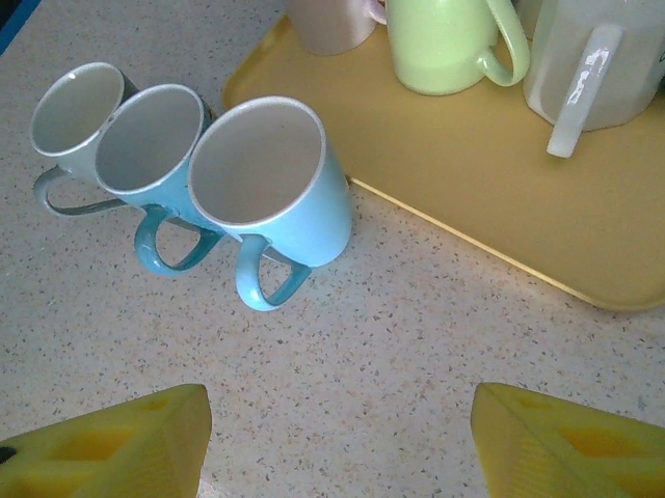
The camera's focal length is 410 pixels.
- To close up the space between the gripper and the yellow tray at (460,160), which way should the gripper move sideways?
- right
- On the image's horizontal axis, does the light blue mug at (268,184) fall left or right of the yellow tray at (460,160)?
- left
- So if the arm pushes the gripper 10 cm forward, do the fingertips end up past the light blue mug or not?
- nope
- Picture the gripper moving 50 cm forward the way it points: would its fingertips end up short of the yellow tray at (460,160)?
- nope
